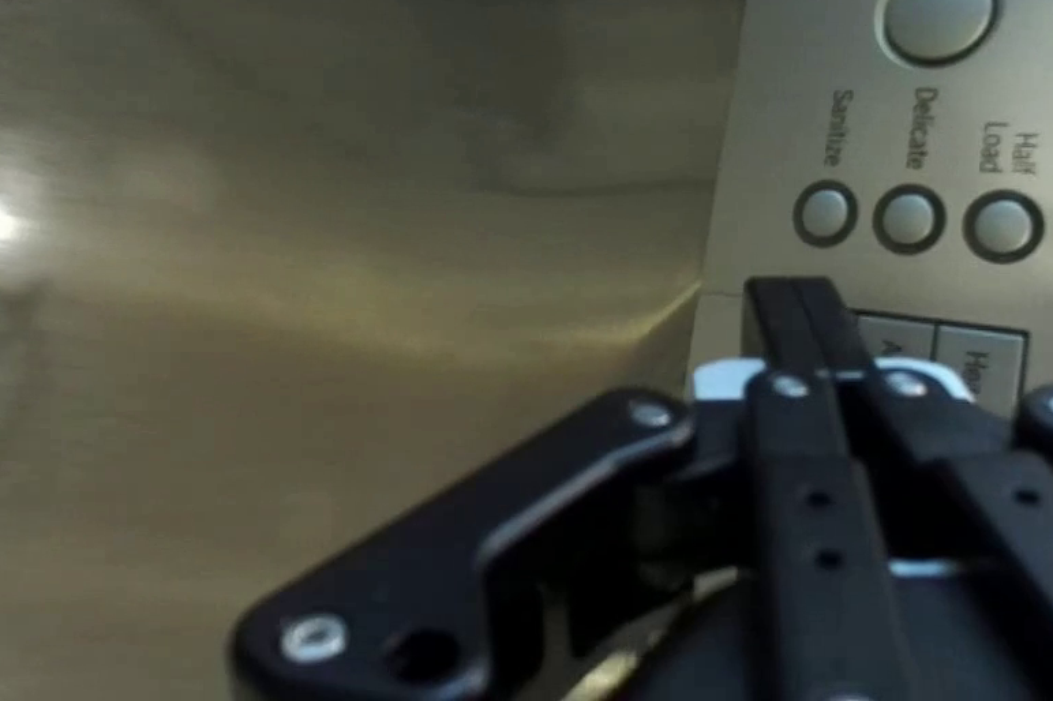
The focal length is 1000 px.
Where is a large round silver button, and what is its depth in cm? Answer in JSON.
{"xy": [937, 10], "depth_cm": 19.5}
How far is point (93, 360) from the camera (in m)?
0.445
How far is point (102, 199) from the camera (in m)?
0.464
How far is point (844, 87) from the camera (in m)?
0.202
